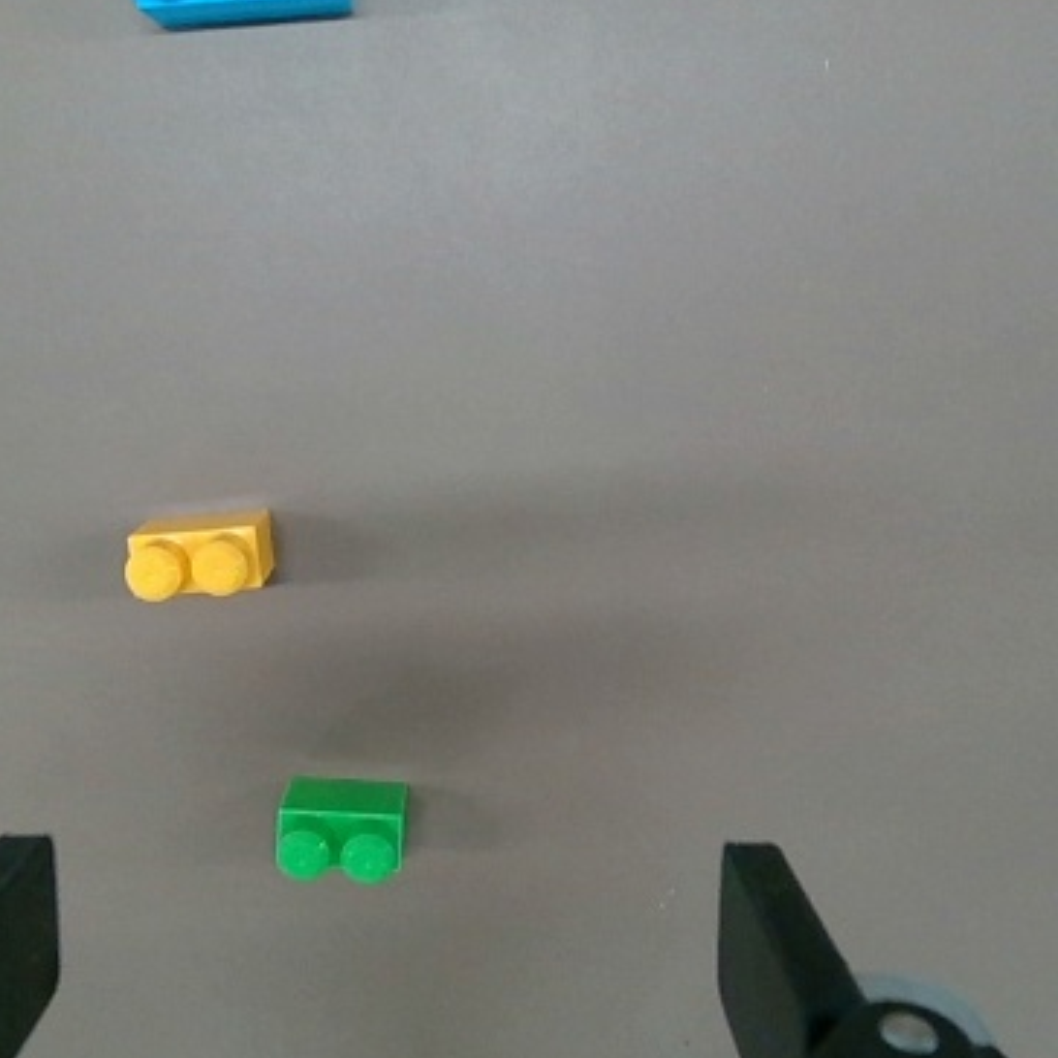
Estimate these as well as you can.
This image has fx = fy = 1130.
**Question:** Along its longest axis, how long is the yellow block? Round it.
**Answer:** 0.07 m

